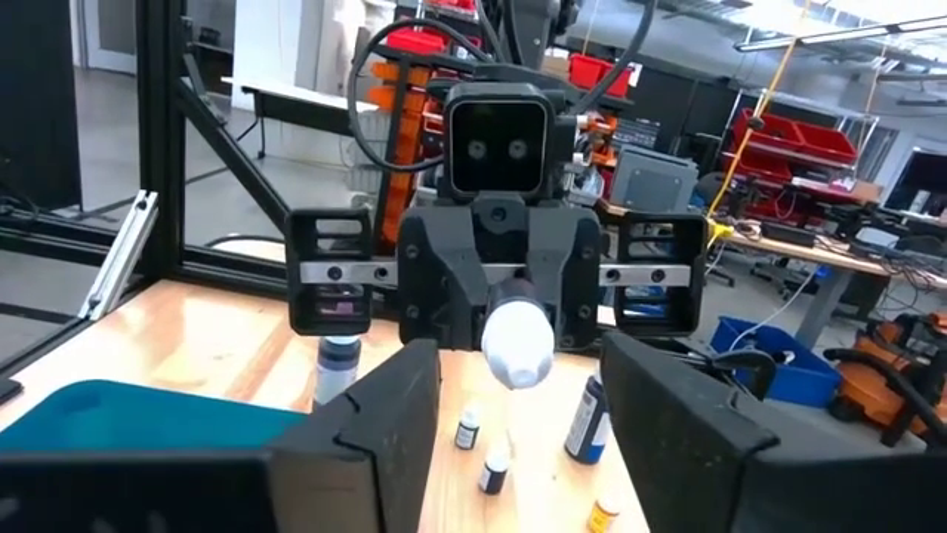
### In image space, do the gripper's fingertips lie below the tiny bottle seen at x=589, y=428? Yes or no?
No.

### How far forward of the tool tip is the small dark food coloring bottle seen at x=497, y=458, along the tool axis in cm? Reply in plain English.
Still 20.3 centimetres.

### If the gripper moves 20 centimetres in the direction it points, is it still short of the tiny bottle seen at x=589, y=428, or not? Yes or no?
yes

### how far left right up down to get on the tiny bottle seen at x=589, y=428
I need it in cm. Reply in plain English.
Move 8.8 centimetres right and 22.5 centimetres down.

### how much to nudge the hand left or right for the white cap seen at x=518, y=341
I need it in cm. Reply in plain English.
Looks like 0.1 centimetres left.

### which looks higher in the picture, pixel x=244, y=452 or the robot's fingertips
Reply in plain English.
In the picture, the robot's fingertips appear higher than pixel x=244, y=452.

